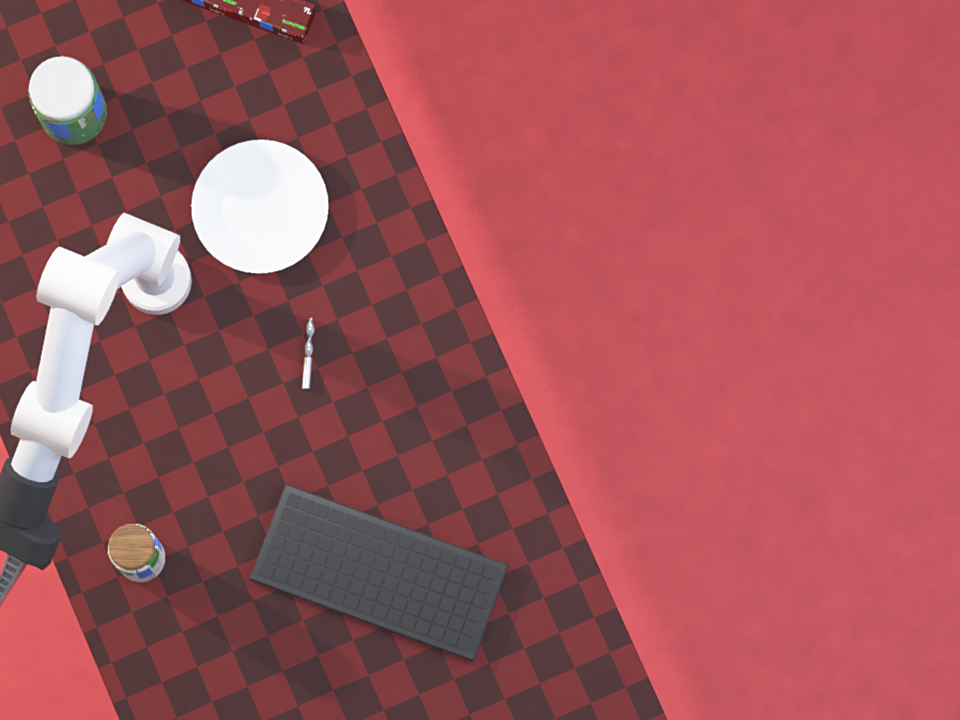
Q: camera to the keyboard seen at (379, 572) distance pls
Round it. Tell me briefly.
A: Estimated at 4.0 m.
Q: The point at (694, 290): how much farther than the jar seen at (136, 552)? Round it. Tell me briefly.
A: My estimate is 0.9 m.
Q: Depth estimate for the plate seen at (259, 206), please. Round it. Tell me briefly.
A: It's about 4.1 m away.
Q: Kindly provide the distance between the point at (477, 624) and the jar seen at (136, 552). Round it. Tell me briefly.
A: It's about 0.4 m.
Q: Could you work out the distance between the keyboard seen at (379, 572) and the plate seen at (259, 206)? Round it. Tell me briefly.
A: It comes to 0.5 m.
